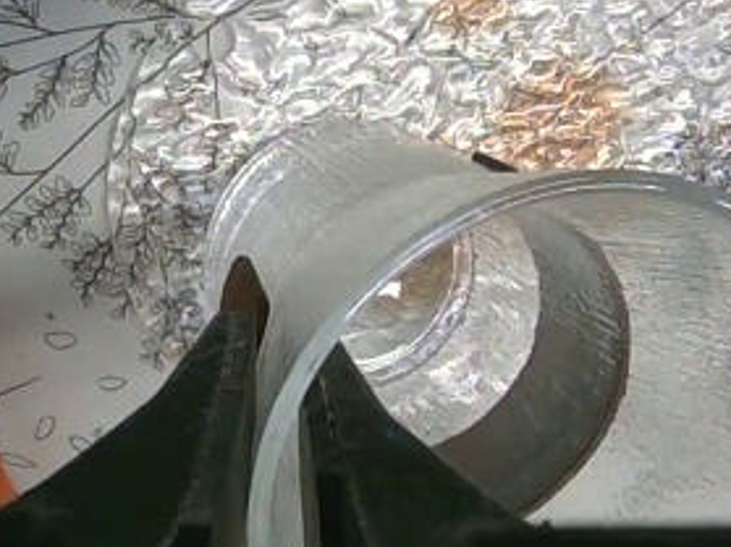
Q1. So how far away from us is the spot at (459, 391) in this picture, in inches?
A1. Somewhere near 8.5 in.

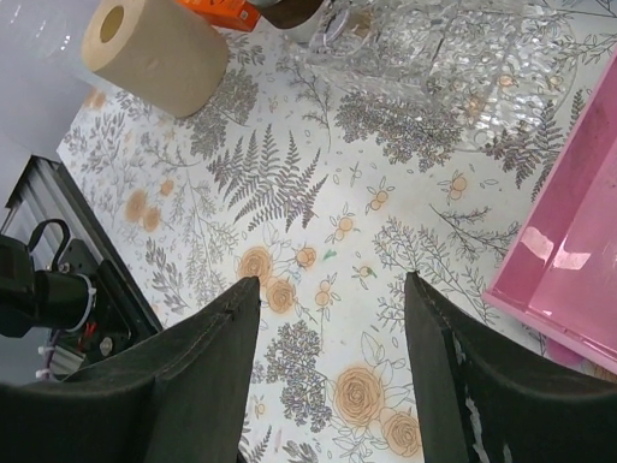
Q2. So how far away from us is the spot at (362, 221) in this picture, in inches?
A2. Somewhere near 14.3 in.

